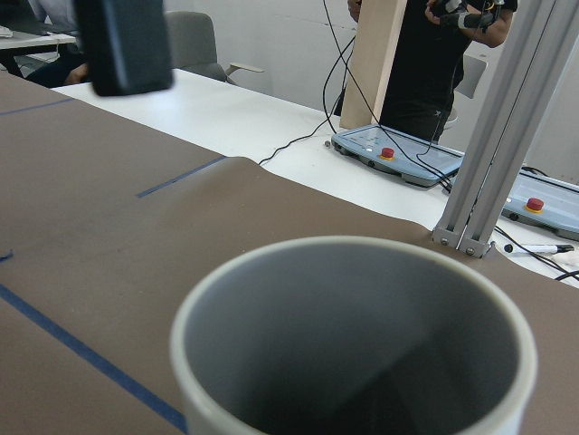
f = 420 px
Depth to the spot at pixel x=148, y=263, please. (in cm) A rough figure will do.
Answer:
Roughly 46 cm from the viewpoint.
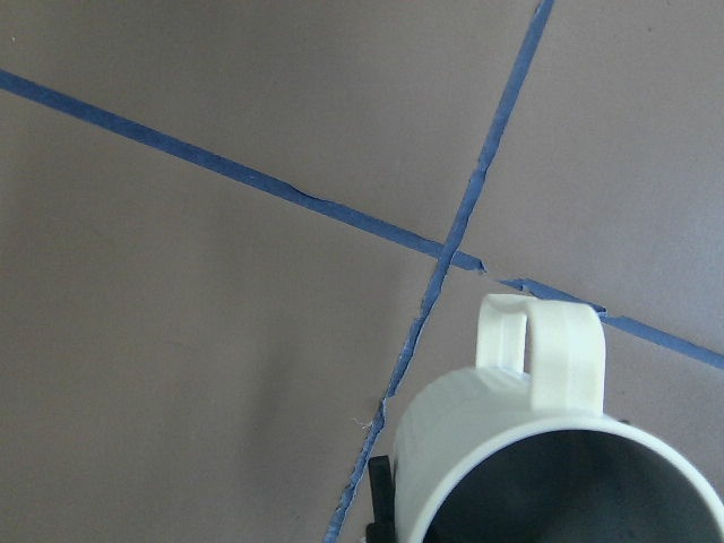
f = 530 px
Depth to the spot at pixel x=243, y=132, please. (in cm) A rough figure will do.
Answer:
Roughly 32 cm from the viewpoint.
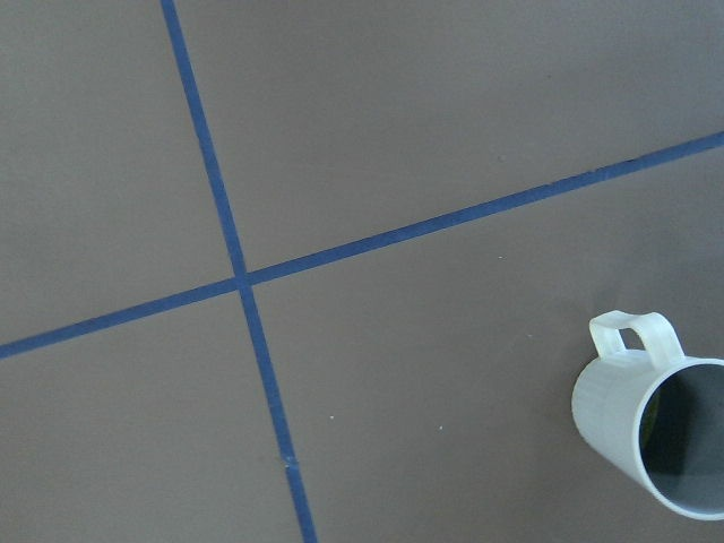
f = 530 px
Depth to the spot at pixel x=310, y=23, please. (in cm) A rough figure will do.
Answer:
Roughly 39 cm from the viewpoint.
